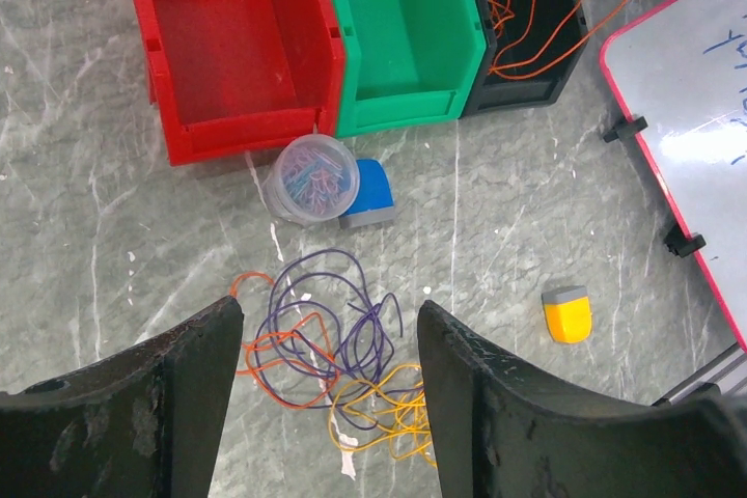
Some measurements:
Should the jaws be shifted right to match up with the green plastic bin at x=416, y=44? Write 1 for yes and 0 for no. 1
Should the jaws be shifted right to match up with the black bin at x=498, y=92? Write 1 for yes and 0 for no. 1
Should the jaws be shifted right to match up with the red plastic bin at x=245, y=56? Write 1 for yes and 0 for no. 0
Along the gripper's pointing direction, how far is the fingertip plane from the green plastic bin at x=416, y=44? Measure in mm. 314 mm
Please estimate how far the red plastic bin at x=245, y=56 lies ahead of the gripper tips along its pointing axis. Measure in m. 0.254 m
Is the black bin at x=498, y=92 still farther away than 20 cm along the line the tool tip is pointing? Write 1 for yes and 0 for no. 1
